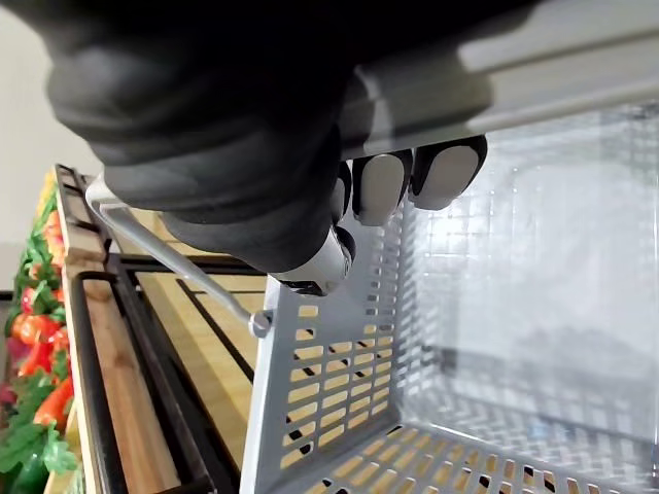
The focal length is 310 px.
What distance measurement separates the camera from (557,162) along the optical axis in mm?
262

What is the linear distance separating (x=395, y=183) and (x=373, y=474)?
232 millimetres

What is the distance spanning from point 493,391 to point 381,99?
1.014 ft

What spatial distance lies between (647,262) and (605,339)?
0.216 feet

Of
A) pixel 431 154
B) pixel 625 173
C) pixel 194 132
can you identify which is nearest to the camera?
pixel 194 132

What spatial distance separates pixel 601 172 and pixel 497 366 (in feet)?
0.609

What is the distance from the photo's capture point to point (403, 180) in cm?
9.0

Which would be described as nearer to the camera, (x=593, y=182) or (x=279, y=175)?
(x=279, y=175)

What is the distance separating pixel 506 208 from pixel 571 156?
0.202ft

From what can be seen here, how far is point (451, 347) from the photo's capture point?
31.0cm

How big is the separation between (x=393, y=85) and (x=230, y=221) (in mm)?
44

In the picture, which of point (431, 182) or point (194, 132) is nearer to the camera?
point (194, 132)

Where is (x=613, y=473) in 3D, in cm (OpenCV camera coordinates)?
(21.7, 16.0, 22.2)

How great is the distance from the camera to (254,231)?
68mm

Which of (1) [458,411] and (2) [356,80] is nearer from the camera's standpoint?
(2) [356,80]

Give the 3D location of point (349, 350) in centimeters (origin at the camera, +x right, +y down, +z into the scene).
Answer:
(2.5, 8.0, 26.8)

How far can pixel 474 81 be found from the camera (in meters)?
0.056

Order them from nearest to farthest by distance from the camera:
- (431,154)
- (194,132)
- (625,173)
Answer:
(194,132) < (431,154) < (625,173)

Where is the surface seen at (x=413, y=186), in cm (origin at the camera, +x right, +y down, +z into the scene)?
(2.9, -2.3, 9.8)

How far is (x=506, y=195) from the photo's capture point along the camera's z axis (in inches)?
11.15

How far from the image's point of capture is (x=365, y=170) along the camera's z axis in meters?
0.089

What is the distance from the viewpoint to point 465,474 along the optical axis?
23.6cm

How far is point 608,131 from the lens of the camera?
0.241 meters
